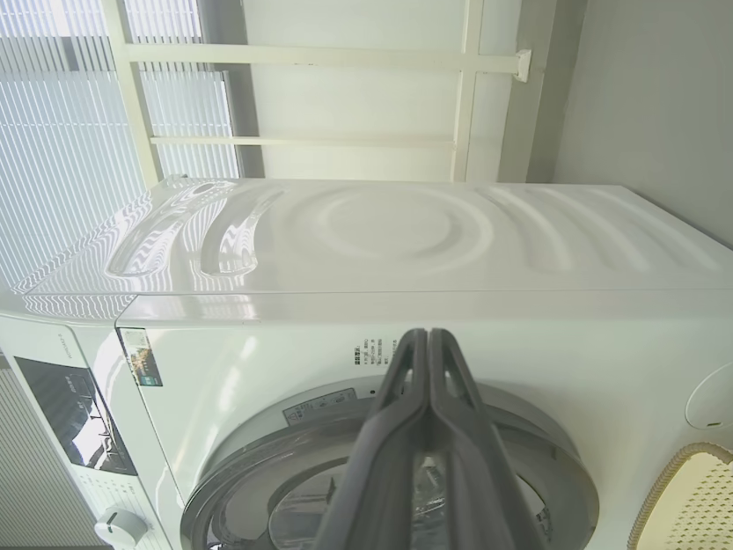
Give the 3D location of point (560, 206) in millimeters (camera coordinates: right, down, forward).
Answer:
(310, -112, 677)

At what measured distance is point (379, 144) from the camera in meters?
1.324

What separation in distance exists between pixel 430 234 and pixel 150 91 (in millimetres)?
1080

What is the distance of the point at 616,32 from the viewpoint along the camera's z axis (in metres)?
0.828

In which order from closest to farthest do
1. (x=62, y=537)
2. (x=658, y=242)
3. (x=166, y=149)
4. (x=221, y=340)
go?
(x=221, y=340), (x=658, y=242), (x=166, y=149), (x=62, y=537)

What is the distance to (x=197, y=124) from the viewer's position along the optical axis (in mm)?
1315

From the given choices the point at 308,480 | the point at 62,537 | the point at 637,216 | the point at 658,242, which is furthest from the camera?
the point at 62,537

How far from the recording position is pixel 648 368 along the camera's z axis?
1.355ft

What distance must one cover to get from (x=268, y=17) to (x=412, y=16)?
0.374m

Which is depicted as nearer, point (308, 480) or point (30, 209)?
point (308, 480)

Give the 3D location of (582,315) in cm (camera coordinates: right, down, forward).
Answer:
(20.4, 3.8, 38.9)

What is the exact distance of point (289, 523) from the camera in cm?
51.8

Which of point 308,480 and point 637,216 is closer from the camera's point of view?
point 308,480

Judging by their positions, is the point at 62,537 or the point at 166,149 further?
the point at 62,537

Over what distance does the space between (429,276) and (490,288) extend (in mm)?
65

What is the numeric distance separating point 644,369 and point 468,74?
987 millimetres

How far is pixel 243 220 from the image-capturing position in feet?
1.976

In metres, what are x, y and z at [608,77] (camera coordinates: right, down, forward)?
(0.491, -0.405, 0.854)

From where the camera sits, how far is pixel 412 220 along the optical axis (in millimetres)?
612

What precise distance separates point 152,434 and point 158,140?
105.5 cm

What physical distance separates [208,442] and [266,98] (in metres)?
1.068

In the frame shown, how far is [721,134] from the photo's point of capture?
559 millimetres

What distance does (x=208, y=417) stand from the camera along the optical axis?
442 mm
